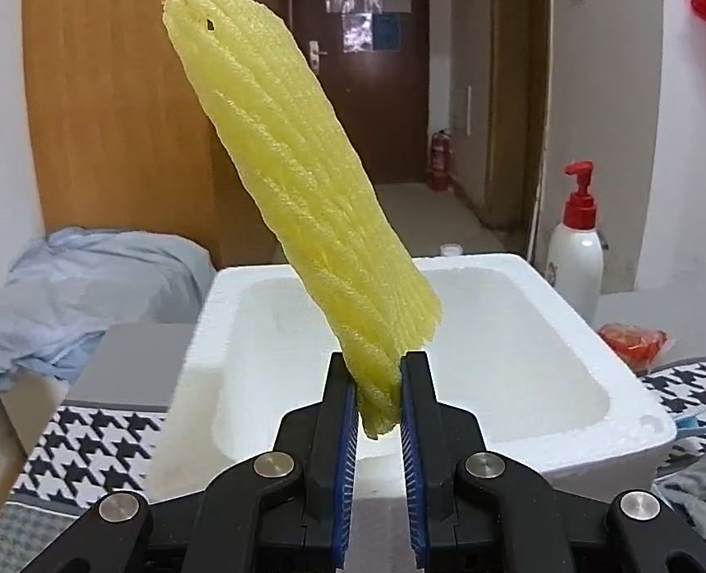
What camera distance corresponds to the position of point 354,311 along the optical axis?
10.6cm

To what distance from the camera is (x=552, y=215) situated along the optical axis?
201.9cm

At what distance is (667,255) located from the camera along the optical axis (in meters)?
1.374

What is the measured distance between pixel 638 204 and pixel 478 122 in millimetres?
1790

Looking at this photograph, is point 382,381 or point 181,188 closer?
point 382,381

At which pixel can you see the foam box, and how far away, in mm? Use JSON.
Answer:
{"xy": [618, 424], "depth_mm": 154}

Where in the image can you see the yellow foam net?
(303, 190)

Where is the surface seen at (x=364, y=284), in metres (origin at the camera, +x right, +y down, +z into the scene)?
(0.003, 0.000, 0.108)

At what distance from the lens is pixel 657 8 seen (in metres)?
1.074

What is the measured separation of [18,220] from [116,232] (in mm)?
311

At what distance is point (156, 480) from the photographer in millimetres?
139

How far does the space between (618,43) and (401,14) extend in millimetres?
2430

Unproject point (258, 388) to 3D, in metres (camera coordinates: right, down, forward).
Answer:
(-0.050, 0.054, 0.262)

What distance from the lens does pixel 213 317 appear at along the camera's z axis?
234 millimetres

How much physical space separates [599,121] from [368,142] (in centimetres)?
242.6

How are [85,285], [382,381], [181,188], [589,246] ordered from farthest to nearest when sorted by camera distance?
1. [181,188]
2. [85,285]
3. [589,246]
4. [382,381]

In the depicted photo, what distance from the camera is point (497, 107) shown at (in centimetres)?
261.4

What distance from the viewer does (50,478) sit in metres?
0.323

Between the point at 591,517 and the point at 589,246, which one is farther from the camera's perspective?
the point at 589,246
